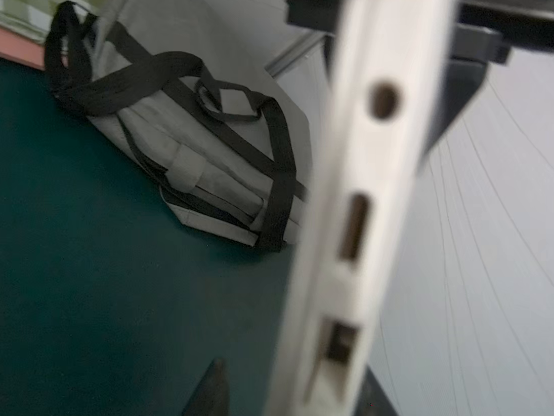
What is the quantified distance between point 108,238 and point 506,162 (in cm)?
54.1

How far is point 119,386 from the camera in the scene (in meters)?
0.319

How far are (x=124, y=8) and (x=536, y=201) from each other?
602mm

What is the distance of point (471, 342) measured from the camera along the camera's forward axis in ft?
1.624

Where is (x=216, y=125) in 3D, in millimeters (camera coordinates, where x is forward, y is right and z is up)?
(476, -85, 110)

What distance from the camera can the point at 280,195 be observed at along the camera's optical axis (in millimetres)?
529

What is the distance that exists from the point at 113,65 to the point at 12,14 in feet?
0.356

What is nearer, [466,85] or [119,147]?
[466,85]

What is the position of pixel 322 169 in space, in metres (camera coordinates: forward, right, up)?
(0.051, 0.007, 0.006)

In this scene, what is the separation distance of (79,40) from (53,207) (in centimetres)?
17.8

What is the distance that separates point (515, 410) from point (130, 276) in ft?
1.649

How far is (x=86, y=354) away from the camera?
0.307m

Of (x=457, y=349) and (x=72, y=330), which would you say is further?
(x=457, y=349)

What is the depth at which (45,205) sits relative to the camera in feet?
1.056

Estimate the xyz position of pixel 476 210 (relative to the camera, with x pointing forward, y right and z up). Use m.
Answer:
(0.514, 0.300, -0.001)

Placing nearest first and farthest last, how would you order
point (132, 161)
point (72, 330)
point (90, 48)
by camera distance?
point (72, 330)
point (90, 48)
point (132, 161)

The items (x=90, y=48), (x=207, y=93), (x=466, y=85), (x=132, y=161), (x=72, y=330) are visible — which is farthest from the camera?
(x=207, y=93)

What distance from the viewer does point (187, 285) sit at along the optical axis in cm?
42.4

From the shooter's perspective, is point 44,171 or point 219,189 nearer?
point 44,171

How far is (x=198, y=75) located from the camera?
0.461 m

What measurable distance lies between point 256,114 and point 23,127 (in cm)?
34.5

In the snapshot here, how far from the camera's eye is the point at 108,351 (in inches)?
12.72

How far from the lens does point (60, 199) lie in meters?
0.336
